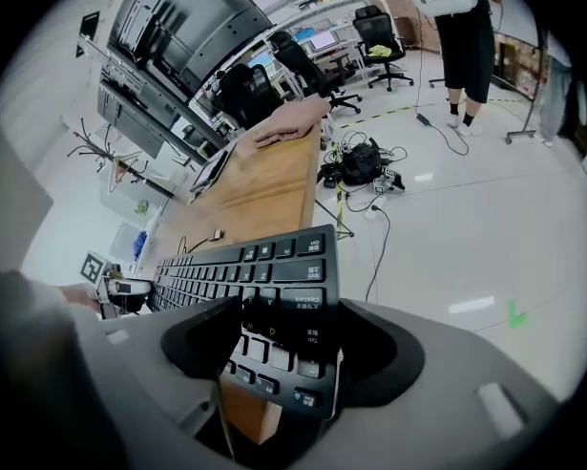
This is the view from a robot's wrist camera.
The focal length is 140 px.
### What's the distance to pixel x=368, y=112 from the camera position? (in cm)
114.8

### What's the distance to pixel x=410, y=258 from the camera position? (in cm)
62.2

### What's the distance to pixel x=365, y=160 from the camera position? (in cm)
85.3

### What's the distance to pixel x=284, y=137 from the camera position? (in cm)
21.7

